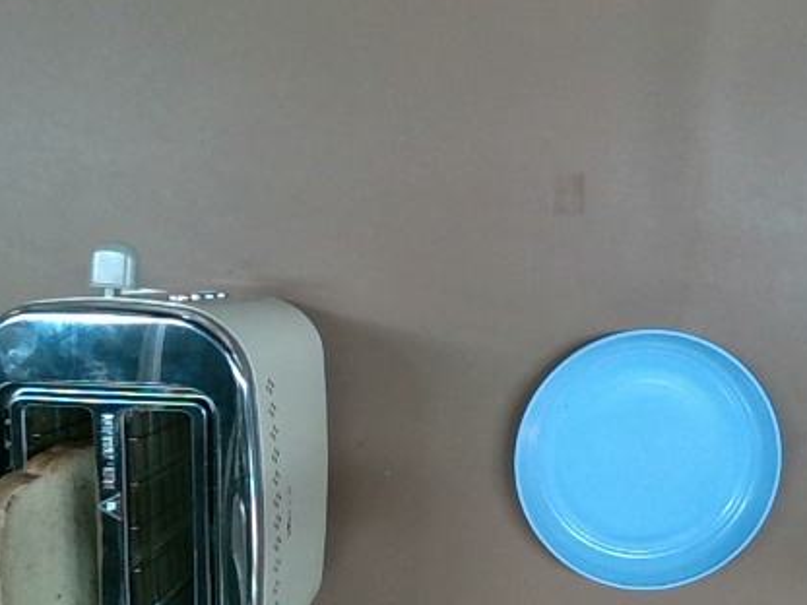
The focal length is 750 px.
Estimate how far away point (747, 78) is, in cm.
54.1
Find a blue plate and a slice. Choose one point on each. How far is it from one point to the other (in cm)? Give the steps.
Blue plate: pixel (650, 435), depth ≈ 57.1 cm
Slice: pixel (30, 555), depth ≈ 37.4 cm
Gap in the image plane ≈ 35.3 cm
Depth gap = 57.1 − 37.4 = 19.7 cm
Total distance = √(gap in the image plane² + depth gap²) = √(35.3² + 19.7²) = 40.4 cm
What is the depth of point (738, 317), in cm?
56.6
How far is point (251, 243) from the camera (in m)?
0.555
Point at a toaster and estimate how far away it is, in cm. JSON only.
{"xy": [193, 390], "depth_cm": 38.5}
